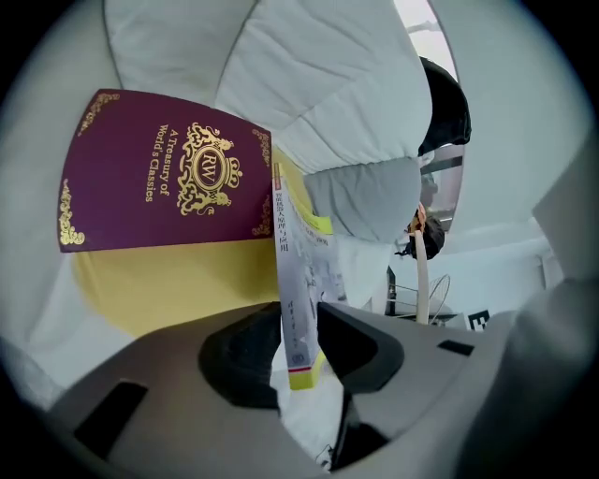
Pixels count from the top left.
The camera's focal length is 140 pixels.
Tell me if the point at x=255, y=168 is beyond 35 cm from the camera.
A) Yes
B) No
Answer: B
From the camera, how far is the point at x=360, y=253?
A) 10.8 cm
B) 6.0 cm
C) 19.6 cm
D) 35.5 cm
Answer: D
Estimate the real-world distance between the point at x=346, y=196 and the point at x=244, y=235.
A) 25.2 cm
B) 16.9 cm
C) 37.5 cm
Answer: A
Tell me the distance from the viewpoint to the point at x=244, y=235.
A) 23.7 cm
B) 38.2 cm
C) 9.1 cm
D) 14.7 cm
Answer: D
Distance from camera to the point at x=418, y=177: does it exceed 20 cm?
A) Yes
B) No
Answer: A
From the camera's point of view, is the point at x=397, y=144 more than 40 cm away?
A) Yes
B) No
Answer: B
Is the point at x=250, y=125 more distant from the camera than 29 cm?
A) Yes
B) No
Answer: B
Guess how far the point at x=346, y=196 is from the lens.
A) 9.0 cm
B) 16.7 cm
C) 31.1 cm
D) 4.8 cm
Answer: C
